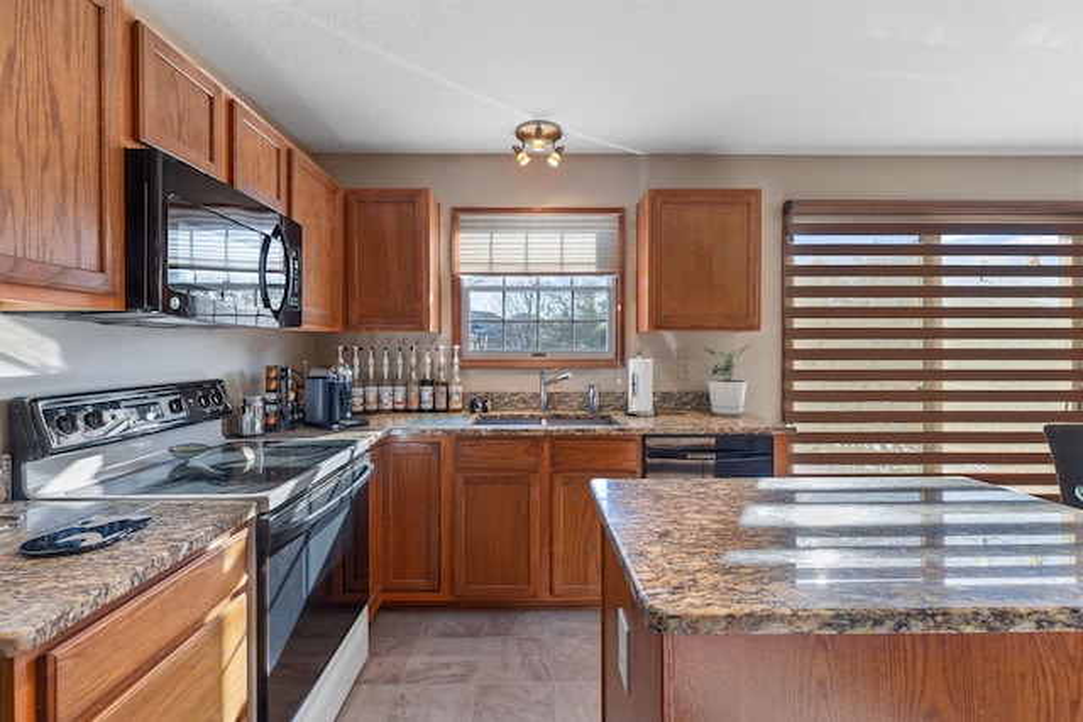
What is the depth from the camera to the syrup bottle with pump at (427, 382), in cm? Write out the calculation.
Edge pixels: (425, 346), (427, 411)
Real size parallel to the image plane: about 36.8 cm
Size in the image = sqrt((427 - 425)^2 + (411 - 346)^2) = 65 px
Focal length: about 580 px
Depth = focal length * real size / size in the image = 580 * 36.8 / 65 = 328.4 cm
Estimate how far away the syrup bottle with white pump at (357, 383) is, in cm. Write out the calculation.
Edge pixels: (358, 345), (358, 412)
Real size parallel to the image plane: about 36.9 cm
Size in the image = 412 - 345 = 67 px
Depth = focal length * real size / size in the image = 580 * 36.9 / 67 = 319.4 cm
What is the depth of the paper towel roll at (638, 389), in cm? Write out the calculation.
Edge pixels: (640, 354), (640, 415)
Real size parallel to the image plane: about 33.1 cm
Size in the image = 415 - 354 = 61 px
Depth = focal length * real size / size in the image = 580 * 33.1 / 61 = 314.7 cm
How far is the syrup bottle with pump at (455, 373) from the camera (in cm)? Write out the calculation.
Edge pixels: (456, 344), (455, 411)
Real size parallel to the image plane: about 38.0 cm
Size in the image = sqrt((456 - 455)^2 + (411 - 344)^2) = 67 px
Depth = focal length * real size / size in the image = 580 * 38.0 / 67 = 329.0 cm
